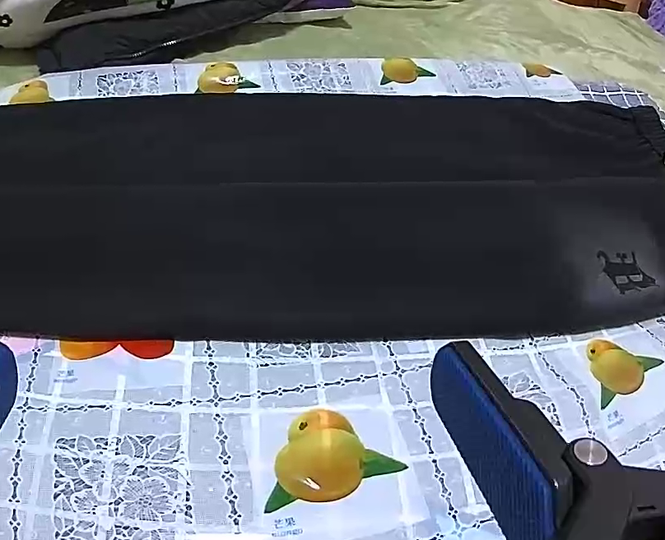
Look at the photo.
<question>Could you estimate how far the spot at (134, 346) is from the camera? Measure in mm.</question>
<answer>324 millimetres.</answer>
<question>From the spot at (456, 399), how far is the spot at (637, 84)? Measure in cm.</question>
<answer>101.7 centimetres.</answer>
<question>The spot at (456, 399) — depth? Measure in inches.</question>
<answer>4.4 inches.</answer>
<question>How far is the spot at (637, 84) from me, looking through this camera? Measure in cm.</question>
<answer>84.0 centimetres.</answer>
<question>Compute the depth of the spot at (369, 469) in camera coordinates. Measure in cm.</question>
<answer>28.9 centimetres.</answer>
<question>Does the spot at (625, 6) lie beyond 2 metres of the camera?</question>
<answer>Nope.</answer>
